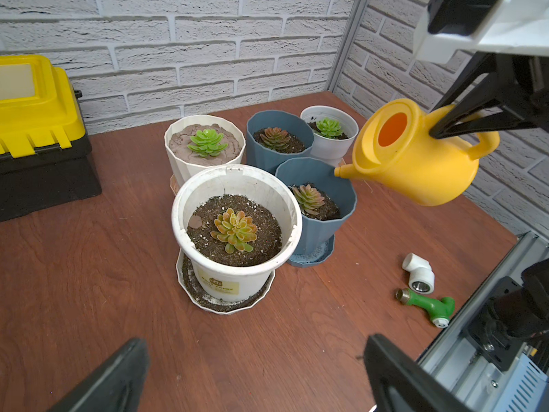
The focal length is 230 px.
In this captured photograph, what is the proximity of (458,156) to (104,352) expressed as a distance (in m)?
0.50

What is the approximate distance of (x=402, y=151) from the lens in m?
0.28

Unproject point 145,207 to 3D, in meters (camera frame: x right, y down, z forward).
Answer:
(-0.248, 0.004, 0.424)

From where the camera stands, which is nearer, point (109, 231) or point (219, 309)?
point (219, 309)

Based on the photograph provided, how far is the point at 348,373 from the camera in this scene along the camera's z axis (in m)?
0.34

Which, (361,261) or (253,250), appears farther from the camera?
(361,261)

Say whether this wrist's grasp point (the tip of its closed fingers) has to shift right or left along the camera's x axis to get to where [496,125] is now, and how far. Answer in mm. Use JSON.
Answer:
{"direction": "right", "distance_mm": 221}

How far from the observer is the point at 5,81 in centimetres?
29.8

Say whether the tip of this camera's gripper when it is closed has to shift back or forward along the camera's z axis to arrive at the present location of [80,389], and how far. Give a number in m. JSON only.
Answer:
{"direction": "back", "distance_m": 0.032}

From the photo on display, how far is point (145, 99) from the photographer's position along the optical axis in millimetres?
573

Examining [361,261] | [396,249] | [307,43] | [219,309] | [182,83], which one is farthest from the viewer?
[307,43]

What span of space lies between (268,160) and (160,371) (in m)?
0.34

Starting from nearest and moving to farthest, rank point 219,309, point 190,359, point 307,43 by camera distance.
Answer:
point 190,359 → point 219,309 → point 307,43

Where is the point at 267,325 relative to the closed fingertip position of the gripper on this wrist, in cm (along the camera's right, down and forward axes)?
(-0.5, 11.9, 25.7)

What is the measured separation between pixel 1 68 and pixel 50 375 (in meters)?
0.40

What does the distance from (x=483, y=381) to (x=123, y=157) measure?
29.82 inches

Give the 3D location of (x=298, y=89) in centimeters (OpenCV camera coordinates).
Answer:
(8.2, -39.7, 86.4)

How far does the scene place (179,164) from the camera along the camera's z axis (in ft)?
1.18

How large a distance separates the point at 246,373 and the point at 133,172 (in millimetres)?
414

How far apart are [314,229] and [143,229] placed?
0.30 metres

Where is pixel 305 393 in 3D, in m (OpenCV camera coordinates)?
(0.042, 0.240, 0.313)

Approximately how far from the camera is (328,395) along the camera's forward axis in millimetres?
318

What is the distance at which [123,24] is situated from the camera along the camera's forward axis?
1.503 ft

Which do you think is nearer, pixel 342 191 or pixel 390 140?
pixel 390 140

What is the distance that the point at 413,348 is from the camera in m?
0.38

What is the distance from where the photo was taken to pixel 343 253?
0.46 meters

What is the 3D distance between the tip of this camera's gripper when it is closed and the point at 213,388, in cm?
27.1
